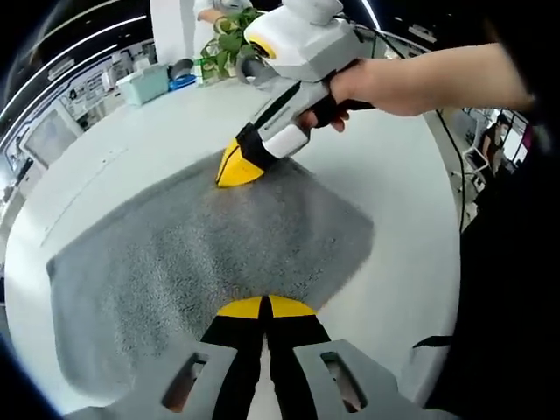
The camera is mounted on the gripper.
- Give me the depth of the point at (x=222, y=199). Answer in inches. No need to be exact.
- About 7 inches.
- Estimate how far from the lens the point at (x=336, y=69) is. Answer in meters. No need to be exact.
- Approximately 0.09 meters.
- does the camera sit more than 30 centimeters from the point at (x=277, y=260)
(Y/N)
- N.
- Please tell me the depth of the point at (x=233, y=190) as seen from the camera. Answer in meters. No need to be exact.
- 0.18 meters, roughly.
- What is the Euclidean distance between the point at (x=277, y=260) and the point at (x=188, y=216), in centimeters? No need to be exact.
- About 9 centimeters, straight-line.
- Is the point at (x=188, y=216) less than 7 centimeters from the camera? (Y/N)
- N.
